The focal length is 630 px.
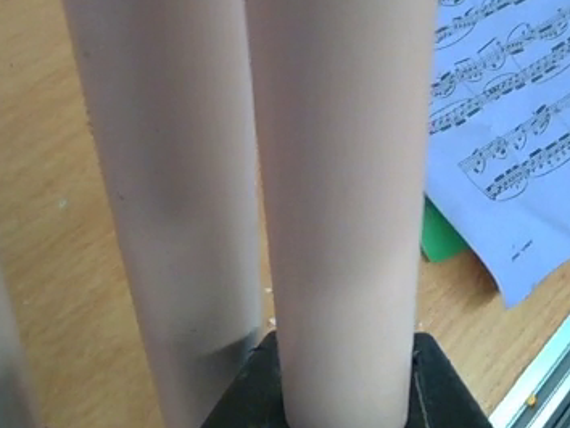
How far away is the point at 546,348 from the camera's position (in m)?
0.32

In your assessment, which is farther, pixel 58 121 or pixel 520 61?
pixel 520 61

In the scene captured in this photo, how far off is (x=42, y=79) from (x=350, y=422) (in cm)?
27.7

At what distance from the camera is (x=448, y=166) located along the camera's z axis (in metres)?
0.32

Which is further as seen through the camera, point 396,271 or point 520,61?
point 520,61

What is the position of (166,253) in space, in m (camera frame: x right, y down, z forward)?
(-0.015, 0.005, 0.082)

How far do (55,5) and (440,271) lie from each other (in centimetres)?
23.4

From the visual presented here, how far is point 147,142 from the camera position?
0.07m

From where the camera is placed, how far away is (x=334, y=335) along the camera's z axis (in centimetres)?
6.1

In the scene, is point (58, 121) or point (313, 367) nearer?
point (313, 367)

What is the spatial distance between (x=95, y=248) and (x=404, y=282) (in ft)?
0.80

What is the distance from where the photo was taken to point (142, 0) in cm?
6.2

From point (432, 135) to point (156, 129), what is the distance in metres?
0.28

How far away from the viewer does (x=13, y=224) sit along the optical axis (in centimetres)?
28.2

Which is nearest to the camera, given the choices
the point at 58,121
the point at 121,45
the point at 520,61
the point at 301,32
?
the point at 301,32

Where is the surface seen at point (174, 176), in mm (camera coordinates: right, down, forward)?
(-13, -5, 75)

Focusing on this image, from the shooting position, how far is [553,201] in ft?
1.10

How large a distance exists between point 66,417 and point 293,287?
0.23 meters

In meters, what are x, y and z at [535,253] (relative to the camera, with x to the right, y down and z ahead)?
(0.127, 0.020, 0.312)

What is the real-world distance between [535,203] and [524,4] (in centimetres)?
13.4

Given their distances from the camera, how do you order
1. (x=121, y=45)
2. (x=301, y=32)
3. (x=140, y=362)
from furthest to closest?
(x=140, y=362) → (x=121, y=45) → (x=301, y=32)

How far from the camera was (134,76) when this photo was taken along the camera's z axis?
0.07 m

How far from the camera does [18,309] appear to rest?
27.3 cm
